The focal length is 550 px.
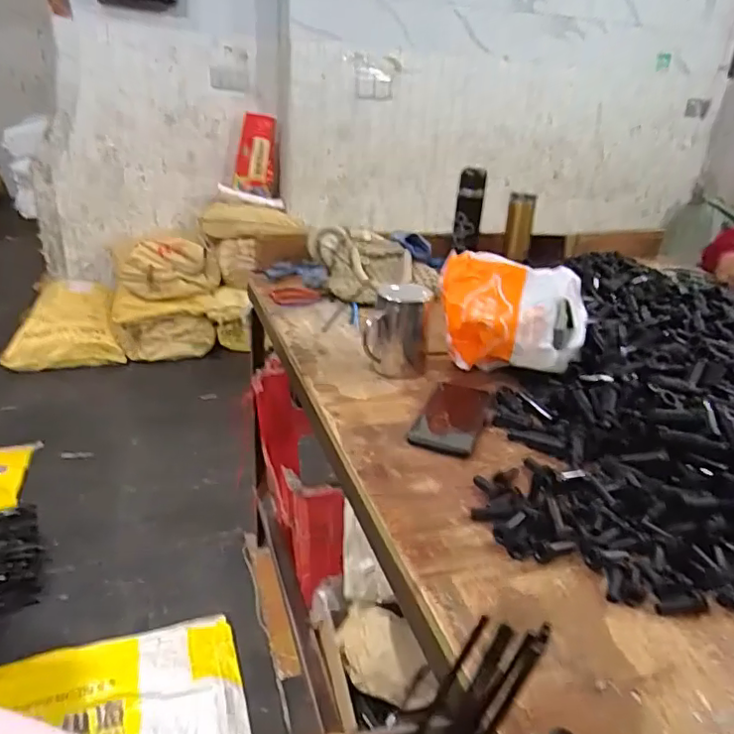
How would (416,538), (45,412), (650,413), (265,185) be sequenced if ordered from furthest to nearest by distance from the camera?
1. (265,185)
2. (45,412)
3. (650,413)
4. (416,538)

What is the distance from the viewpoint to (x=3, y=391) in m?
2.11

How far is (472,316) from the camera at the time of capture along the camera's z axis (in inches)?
29.47

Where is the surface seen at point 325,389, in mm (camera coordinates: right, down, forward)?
(-56, 29, 744)

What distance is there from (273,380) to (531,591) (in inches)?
36.82

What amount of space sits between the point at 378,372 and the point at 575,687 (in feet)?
1.58

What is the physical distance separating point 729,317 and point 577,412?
0.42m

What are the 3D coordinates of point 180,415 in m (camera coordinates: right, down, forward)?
(-0.655, 0.167, 1.929)

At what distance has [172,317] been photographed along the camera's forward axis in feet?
7.39

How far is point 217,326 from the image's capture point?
2.32m

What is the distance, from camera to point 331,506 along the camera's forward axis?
1.08m

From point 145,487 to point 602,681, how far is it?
144.7 centimetres

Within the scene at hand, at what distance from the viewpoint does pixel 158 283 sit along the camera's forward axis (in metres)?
2.18

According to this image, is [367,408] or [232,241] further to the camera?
[232,241]

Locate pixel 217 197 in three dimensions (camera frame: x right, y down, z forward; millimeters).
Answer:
(-687, -777, 2500)

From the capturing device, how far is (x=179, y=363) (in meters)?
2.24

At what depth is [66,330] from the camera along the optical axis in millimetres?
2184

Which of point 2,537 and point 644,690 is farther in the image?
point 2,537

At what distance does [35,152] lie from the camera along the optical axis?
2.40 m

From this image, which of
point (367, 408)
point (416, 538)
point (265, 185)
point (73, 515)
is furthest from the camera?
point (265, 185)

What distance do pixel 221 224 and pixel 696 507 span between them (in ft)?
6.59

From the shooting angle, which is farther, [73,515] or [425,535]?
[73,515]

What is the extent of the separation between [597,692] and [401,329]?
1.702ft
